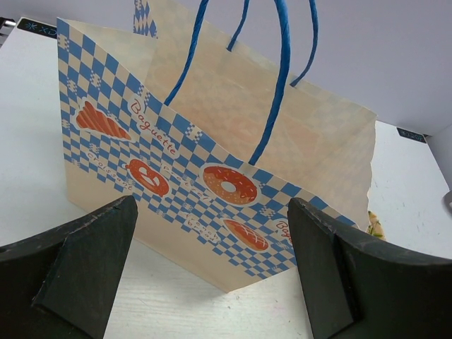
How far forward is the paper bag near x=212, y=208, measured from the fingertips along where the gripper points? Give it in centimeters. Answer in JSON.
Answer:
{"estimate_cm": 6}
